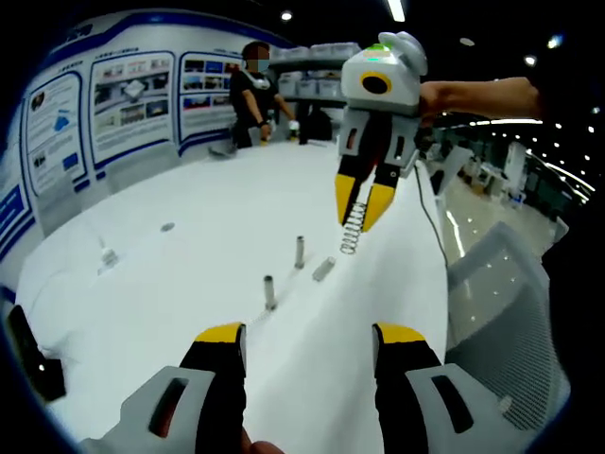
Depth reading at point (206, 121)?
1.900 meters

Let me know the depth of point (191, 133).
1.806 meters

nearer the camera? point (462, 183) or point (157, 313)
point (157, 313)

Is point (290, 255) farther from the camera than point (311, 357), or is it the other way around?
point (290, 255)

